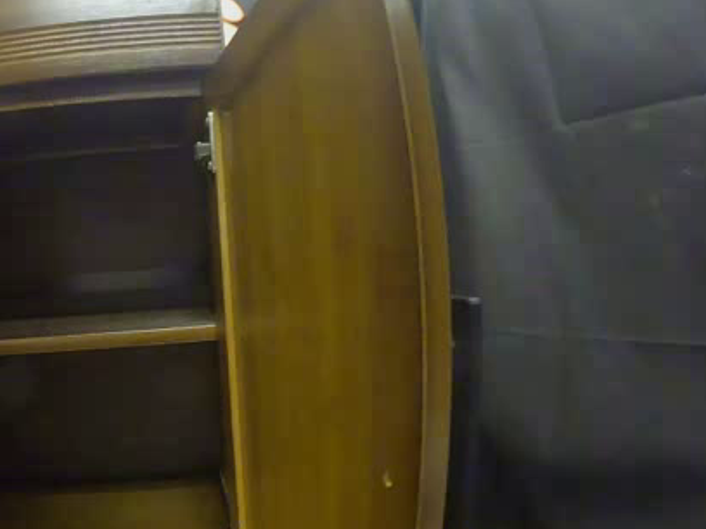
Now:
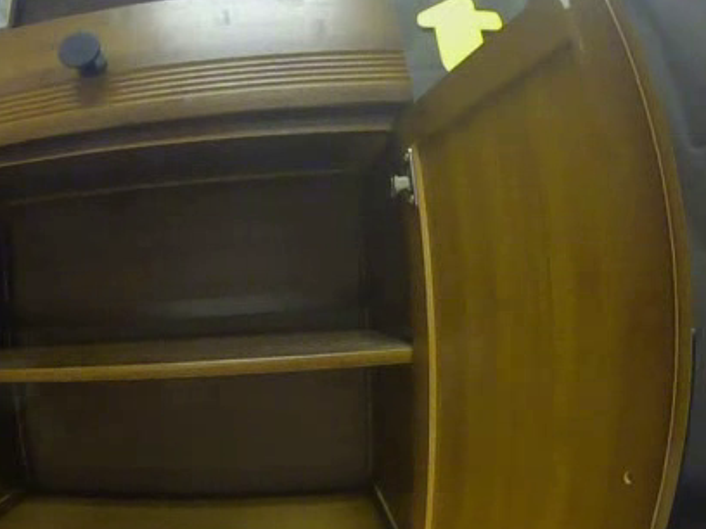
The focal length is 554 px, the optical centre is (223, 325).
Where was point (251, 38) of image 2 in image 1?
[63, 6]
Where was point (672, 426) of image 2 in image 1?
[426, 408]
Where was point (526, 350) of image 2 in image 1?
[299, 321]
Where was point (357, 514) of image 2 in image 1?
[199, 500]
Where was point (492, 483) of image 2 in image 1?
[285, 465]
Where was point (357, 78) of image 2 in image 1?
[168, 43]
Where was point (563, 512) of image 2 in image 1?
[340, 501]
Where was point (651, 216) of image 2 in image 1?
[395, 158]
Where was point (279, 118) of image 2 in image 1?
[77, 87]
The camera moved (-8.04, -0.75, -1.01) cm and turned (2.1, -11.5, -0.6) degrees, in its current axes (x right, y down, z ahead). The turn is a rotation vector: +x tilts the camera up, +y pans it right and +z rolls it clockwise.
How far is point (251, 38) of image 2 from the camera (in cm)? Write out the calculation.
Same point in image 1: (63, 6)
Lens distortion: too large to triangulate
Depth ~ 43.2 cm
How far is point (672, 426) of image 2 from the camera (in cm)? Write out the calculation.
Same point in image 1: (426, 408)
Lens distortion: too large to triangulate
Depth ~ 16.7 cm
